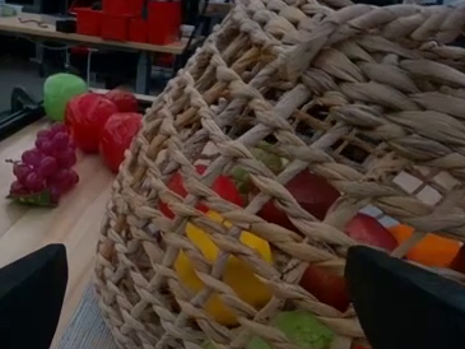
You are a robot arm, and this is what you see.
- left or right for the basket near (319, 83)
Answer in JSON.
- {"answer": "right"}
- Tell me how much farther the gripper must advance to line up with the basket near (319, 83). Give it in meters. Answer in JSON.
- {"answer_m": 0.06}
